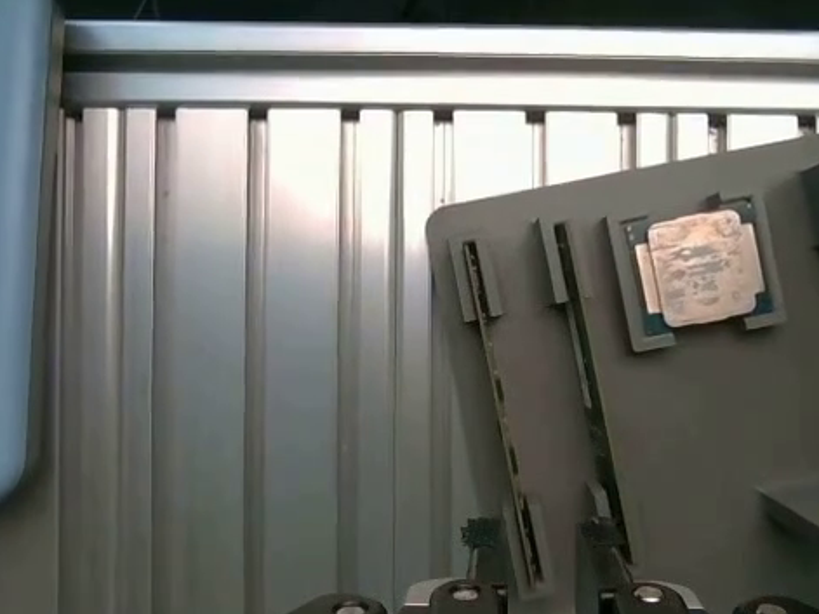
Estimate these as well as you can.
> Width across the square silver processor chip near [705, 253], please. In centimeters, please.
4.3
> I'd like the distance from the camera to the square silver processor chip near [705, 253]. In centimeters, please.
27.5
